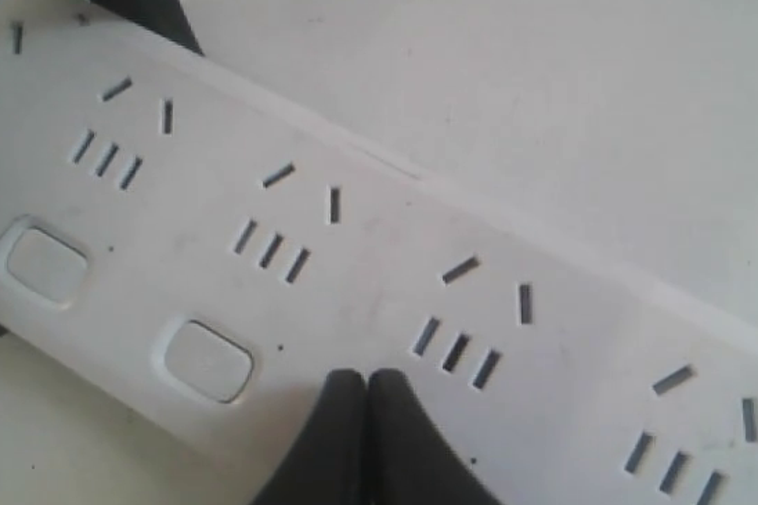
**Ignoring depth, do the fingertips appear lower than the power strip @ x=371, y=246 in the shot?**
Yes.

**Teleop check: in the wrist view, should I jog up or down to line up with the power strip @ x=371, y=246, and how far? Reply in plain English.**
In the wrist view, the vertical jog that puts the tool tip in line with the power strip @ x=371, y=246 is 37 mm up.

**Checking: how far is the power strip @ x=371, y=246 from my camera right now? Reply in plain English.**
The distance between the lens and the power strip @ x=371, y=246 is 120 mm.

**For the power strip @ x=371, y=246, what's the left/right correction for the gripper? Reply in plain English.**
I need to move sideways to line up with the power strip @ x=371, y=246, and the move is 4 mm right.

